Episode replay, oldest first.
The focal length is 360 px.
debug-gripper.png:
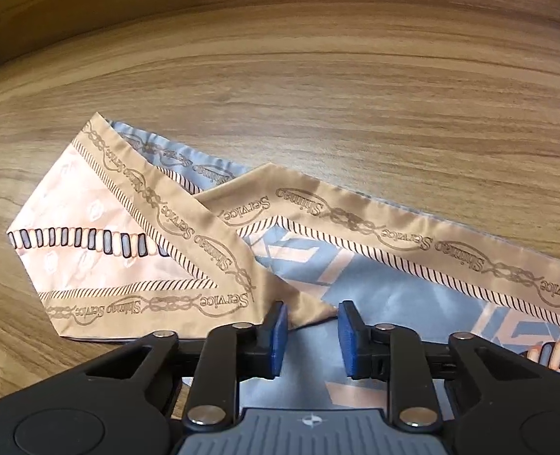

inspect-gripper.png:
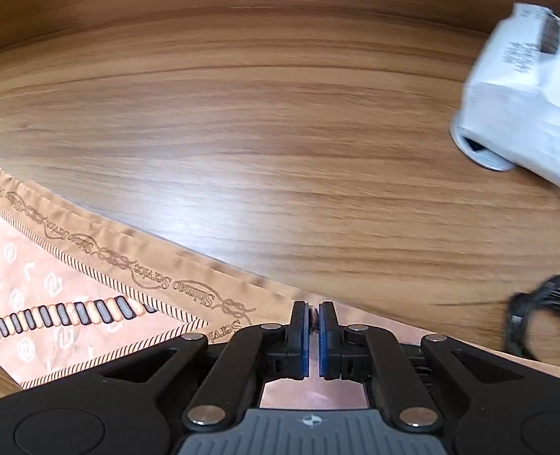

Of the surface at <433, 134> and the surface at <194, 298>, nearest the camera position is the surface at <194, 298>.
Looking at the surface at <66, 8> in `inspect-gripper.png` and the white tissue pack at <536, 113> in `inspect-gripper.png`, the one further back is the surface at <66, 8> in `inspect-gripper.png`.
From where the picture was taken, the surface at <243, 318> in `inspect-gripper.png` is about 197 millimeters away.
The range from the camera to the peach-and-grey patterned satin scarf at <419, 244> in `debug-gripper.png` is 177 millimeters.
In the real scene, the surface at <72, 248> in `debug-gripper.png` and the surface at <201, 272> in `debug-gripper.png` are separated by 109 millimeters, point to point.
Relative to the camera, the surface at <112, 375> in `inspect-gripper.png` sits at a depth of 71 millimeters.
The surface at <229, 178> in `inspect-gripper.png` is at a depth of 235 millimeters.
